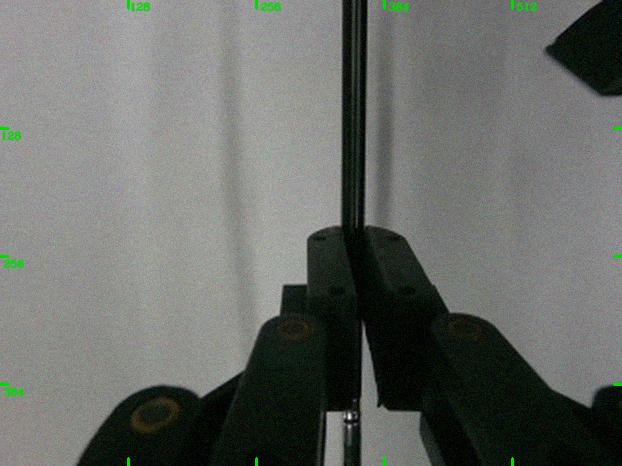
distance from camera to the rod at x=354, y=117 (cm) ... 9.0
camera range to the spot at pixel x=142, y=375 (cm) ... 17.7
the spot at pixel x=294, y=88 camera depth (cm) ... 17.0
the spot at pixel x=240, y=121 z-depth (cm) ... 17.1
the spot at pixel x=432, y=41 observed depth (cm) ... 17.0
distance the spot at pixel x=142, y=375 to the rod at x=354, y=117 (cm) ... 14.5
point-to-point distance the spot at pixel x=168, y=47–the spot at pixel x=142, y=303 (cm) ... 10.4
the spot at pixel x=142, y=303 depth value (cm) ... 17.5
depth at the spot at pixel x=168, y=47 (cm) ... 16.8
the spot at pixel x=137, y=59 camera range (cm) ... 16.7
